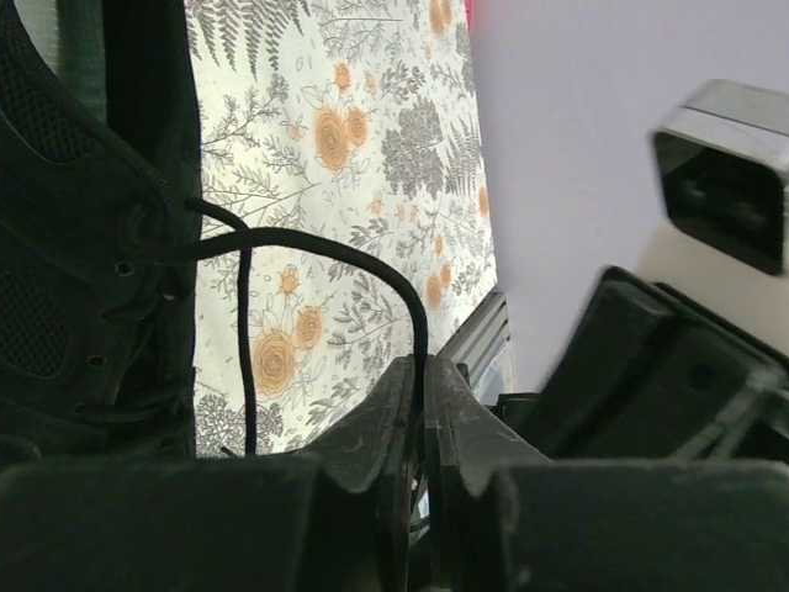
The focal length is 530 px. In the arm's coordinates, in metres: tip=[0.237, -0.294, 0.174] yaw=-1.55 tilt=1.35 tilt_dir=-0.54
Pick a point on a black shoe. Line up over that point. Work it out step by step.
Black shoe: at (51, 323)
Where the gripper would land: (192, 364)
Gap right in the picture: about -0.049 m
Gap up in the picture: about 0.011 m
Picture right, in the arm's axes = (cos(yaw), sin(yaw)) = (cos(-1.55), sin(-1.55)) = (0.021, -1.000)
Picture up, in the arm's axes = (-sin(yaw), cos(yaw)) = (1.000, 0.021)
Move = gap right * picture right + gap up * picture up = -0.049 * (0.021, -1.000) + 0.011 * (1.000, 0.021) = (0.010, 0.049) m
Goal = tip + move = (0.237, -0.294) + (0.010, 0.049) = (0.247, -0.245) m
Distance to move = sqrt(0.010^2 + 0.049^2) = 0.050 m
Lined up already (within 0.02 m)? 0.050 >= 0.02, so no
